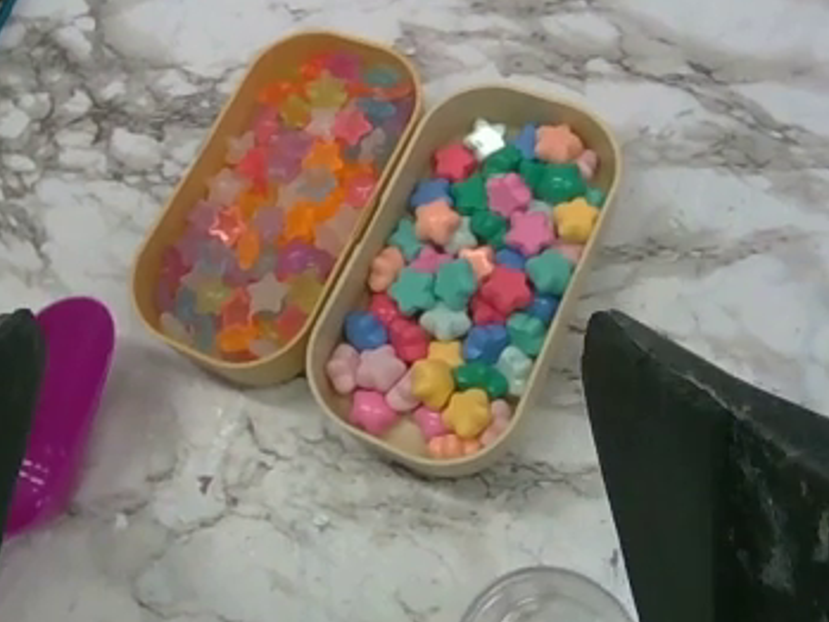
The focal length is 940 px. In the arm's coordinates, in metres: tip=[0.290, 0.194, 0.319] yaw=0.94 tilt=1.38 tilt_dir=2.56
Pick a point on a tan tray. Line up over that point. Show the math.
Tan tray: pixel (511, 105)
Going straight down, the gripper lands at: (478, 581)
Error right in the picture ≈ 0.037 m
Error up in the picture ≈ 0.223 m
Picture right, in the arm's axes = (cos(yaw), sin(yaw)) = (cos(0.94), sin(0.94)) = (0.590, 0.808)
Picture up, in the arm's axes = (-sin(yaw), cos(yaw)) = (-0.808, 0.590)
Move = error right × picture right + error up × picture up = 0.037 × (0.590, 0.808) + 0.223 × (-0.808, 0.590) = (-0.158, 0.161) m
Target = tip + move = (0.290, 0.194) + (-0.158, 0.161) = (0.132, 0.355) m
Length of the move = √((-0.158)² + 0.161²) = 0.226 m
Lined up already (within 0.02 m)? 0.226 ≥ 0.02, so no
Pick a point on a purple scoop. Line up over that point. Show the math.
Purple scoop: pixel (79, 324)
Going straight down, the gripper lands at: (478, 581)
Error right in the picture ≈ -0.180 m
Error up in the picture ≈ 0.116 m
Picture right, in the arm's axes = (cos(yaw), sin(yaw)) = (cos(0.94), sin(0.94)) = (0.590, 0.808)
Picture up, in the arm's axes = (-sin(yaw), cos(yaw)) = (-0.808, 0.590)
Move = error right × picture right + error up × picture up = -0.180 × (0.590, 0.808) + 0.116 × (-0.808, 0.590) = (-0.200, -0.077) m
Target = tip + move = (0.290, 0.194) + (-0.200, -0.077) = (0.090, 0.117) m
Length of the move = √((-0.200)² + (-0.077)²) = 0.214 m
Lined up already (within 0.02 m)? 0.214 ≥ 0.02, so no
